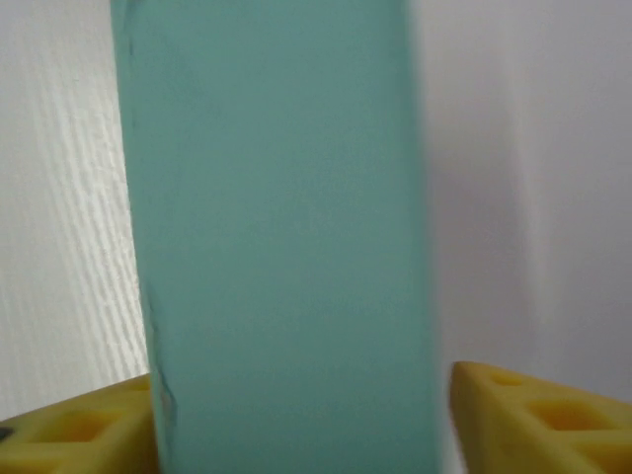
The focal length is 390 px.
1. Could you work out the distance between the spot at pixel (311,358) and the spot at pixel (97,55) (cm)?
15.2 cm
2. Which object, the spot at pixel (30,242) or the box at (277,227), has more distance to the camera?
The spot at pixel (30,242)
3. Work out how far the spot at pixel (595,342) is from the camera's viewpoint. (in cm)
16.1 cm
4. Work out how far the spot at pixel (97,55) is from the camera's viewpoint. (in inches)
5.9 in
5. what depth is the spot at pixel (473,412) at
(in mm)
82 mm
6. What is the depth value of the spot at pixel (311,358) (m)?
0.063 m
